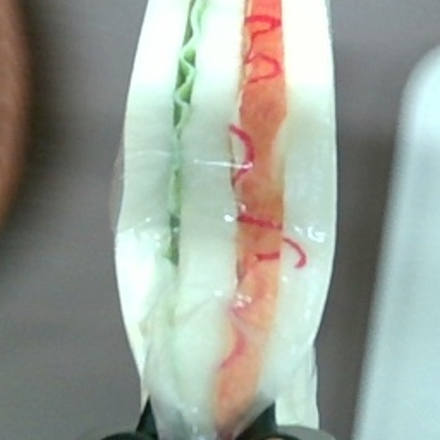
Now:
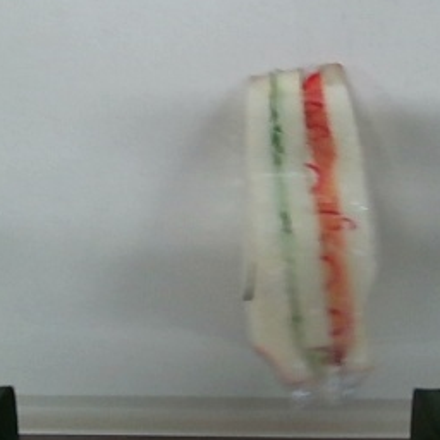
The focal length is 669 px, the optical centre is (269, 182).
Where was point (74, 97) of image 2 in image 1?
out of view
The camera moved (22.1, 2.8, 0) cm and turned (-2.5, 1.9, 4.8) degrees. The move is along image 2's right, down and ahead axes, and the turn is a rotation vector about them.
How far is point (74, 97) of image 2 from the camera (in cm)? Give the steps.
In image 1: out of view, so can't triangulate
Estimated depth ≈ 33.1 cm
